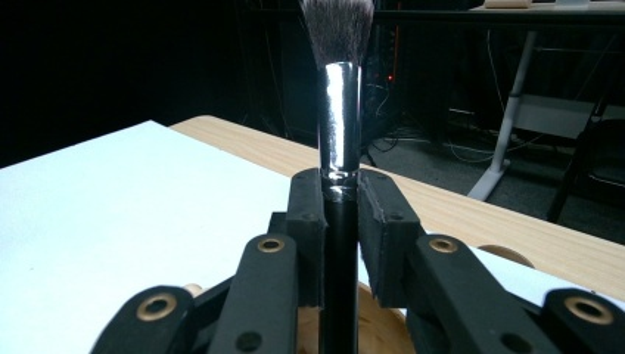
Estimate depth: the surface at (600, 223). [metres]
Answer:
The camera is 1.212 metres from the surface at (600, 223).
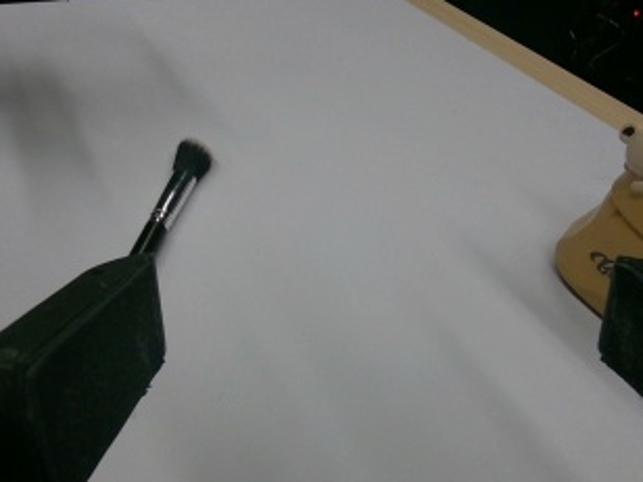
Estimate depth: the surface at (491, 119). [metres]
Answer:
The camera is 0.382 metres from the surface at (491, 119).
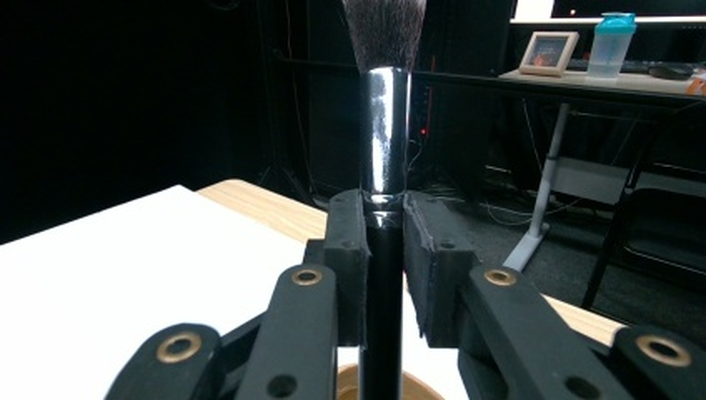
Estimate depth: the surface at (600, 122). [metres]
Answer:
The camera is 1.365 metres from the surface at (600, 122).
